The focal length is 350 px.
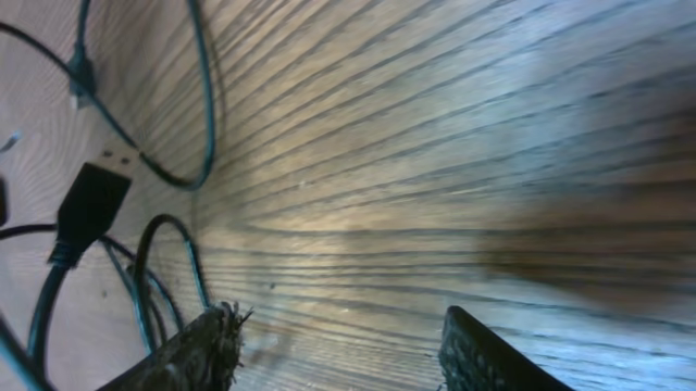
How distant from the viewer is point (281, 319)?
0.582 ft

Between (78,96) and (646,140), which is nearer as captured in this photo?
(646,140)

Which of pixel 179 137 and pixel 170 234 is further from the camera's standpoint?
pixel 170 234

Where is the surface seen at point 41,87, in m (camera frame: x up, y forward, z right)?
(0.094, 0.309, -0.268)

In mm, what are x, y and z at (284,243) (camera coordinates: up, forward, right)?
(-23, 162, -28)

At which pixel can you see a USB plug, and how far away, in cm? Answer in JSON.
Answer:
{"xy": [92, 201], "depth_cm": 11.8}

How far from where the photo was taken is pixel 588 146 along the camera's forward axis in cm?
8.6

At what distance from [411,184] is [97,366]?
0.489m

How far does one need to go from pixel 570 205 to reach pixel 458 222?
0.031 metres

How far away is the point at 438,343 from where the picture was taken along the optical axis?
0.411 feet

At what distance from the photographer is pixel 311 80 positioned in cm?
13.1

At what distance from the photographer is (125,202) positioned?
0.851 ft

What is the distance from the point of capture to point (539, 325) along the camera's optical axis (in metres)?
0.103

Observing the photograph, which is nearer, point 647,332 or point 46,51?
point 647,332

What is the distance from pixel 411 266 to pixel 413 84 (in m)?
0.062

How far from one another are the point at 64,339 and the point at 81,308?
0.148 metres

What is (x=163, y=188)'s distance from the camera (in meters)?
0.218

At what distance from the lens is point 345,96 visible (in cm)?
12.4
